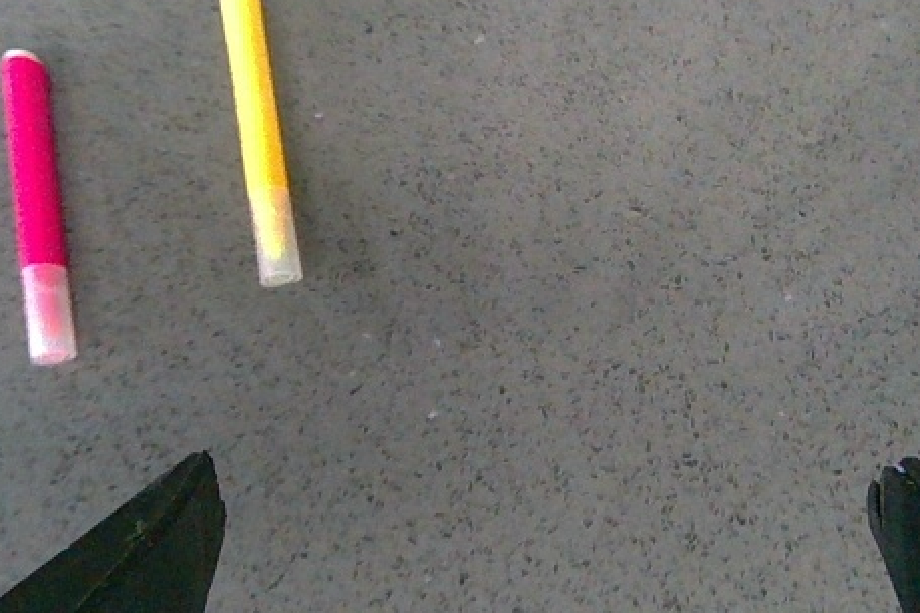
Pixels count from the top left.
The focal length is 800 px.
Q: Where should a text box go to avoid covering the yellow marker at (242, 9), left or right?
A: right
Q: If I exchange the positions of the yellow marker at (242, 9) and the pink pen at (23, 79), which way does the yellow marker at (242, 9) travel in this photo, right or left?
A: left
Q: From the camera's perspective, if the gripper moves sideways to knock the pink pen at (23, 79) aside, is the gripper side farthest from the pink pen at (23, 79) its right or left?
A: right
